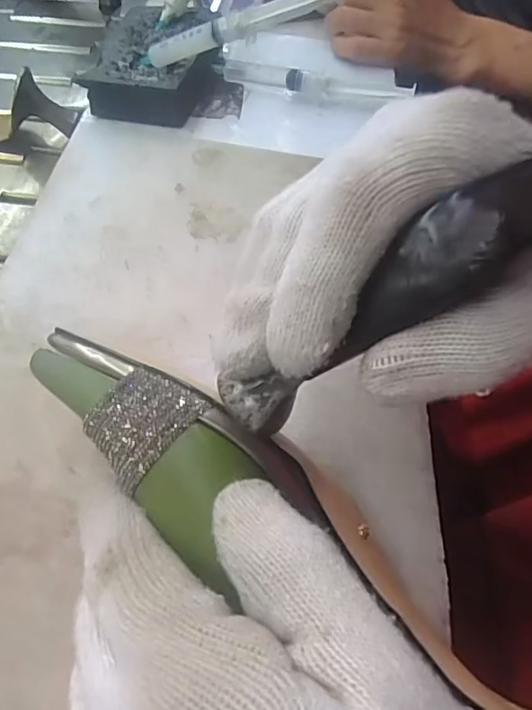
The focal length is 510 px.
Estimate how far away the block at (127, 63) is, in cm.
42.4
